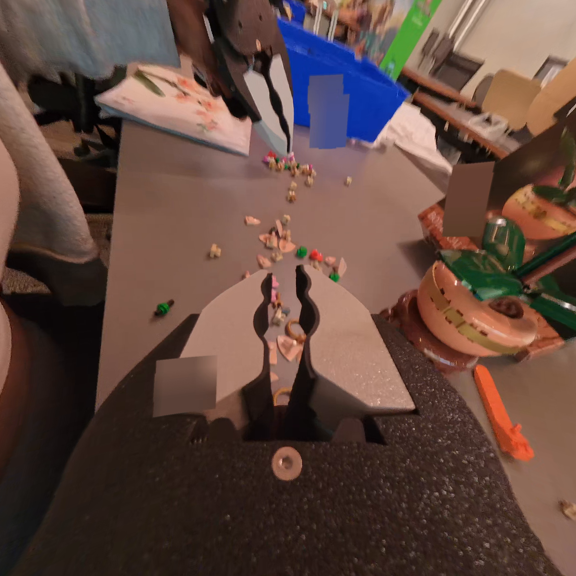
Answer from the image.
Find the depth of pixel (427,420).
60 millimeters.

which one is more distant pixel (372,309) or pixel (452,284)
Pixel (372,309).

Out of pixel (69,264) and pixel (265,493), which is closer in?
Pixel (265,493).

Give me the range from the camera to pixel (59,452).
162 millimeters.

